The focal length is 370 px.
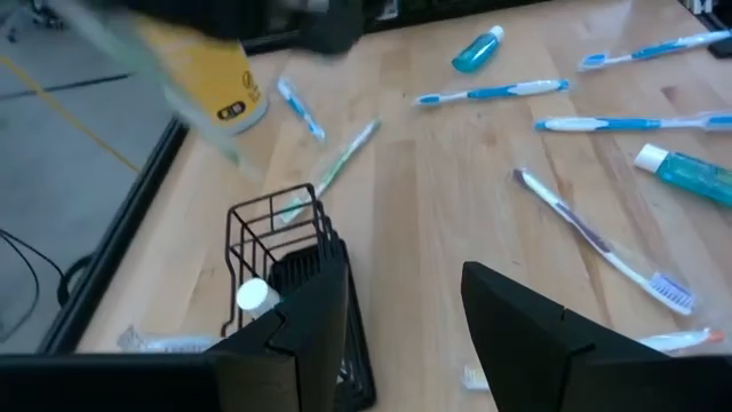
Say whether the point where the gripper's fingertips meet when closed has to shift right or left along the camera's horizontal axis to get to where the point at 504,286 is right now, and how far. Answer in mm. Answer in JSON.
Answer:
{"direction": "right", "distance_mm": 22}

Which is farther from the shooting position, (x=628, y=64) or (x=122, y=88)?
(x=122, y=88)

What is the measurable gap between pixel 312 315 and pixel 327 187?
36.6cm

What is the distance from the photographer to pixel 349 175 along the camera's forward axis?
0.437m

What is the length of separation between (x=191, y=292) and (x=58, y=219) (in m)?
2.077

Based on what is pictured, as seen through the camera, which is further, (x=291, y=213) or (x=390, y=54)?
(x=390, y=54)

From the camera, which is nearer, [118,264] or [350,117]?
[118,264]

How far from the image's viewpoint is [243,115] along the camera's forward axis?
520mm

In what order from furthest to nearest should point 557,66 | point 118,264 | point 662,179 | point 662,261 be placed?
point 557,66
point 118,264
point 662,179
point 662,261

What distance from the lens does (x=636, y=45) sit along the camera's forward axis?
0.473 meters

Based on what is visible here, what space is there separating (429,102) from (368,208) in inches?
6.97

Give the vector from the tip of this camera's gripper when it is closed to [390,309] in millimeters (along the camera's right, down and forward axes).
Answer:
(9, 69, 216)

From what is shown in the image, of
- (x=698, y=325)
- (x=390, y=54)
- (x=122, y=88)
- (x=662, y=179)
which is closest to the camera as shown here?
(x=698, y=325)

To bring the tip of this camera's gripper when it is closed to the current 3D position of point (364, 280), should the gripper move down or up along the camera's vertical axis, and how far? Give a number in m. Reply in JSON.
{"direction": "down", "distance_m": 0.048}

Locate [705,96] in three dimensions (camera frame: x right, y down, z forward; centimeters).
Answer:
(36.3, -12.2, 39.6)

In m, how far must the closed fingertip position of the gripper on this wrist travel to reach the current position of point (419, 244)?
0.254

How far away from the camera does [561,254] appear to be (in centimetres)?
32.2

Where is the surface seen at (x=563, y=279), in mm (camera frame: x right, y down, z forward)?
(163, 59, 308)

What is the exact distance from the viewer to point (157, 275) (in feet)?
1.329

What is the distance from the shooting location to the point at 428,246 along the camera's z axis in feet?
1.170

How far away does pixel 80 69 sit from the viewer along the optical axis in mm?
3029

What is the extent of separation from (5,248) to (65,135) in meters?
0.919

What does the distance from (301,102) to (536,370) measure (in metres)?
0.534

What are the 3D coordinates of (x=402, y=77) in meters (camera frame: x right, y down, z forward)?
(0.048, -0.192, 0.537)

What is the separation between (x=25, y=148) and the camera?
95.24 inches

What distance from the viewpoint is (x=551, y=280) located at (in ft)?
1.019

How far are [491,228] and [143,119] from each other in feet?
8.491
